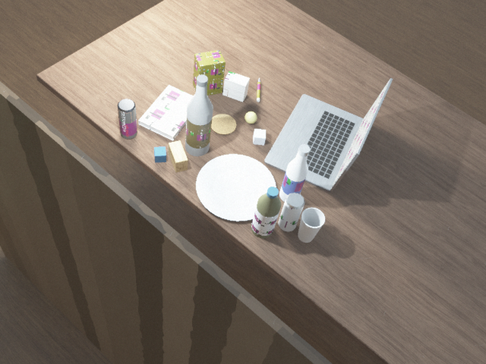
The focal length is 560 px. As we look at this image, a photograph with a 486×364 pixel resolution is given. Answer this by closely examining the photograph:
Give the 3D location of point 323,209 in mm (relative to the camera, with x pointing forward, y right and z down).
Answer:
(1683, 242, 84)

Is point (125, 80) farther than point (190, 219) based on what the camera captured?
No

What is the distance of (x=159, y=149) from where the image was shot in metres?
1.700

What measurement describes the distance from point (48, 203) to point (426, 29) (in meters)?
2.969

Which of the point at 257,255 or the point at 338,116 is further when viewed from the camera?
the point at 338,116

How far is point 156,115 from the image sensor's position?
5.881ft

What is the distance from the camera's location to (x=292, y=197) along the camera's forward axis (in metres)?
1.533

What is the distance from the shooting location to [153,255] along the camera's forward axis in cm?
107.1

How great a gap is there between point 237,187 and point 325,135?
14.45 inches

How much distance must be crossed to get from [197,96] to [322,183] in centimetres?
47.5

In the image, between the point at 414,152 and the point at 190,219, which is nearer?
the point at 414,152

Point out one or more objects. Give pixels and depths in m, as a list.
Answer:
- bottle (266, 213): 1.493 m
- can (291, 211): 1.533 m

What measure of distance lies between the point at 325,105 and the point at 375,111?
30.1 centimetres

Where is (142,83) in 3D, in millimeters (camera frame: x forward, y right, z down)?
(1892, -341, -334)

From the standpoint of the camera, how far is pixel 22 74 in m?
2.986

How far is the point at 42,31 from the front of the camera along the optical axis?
10.469 feet

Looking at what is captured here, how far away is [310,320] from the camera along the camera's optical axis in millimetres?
2380

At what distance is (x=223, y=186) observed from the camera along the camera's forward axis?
168.4 cm
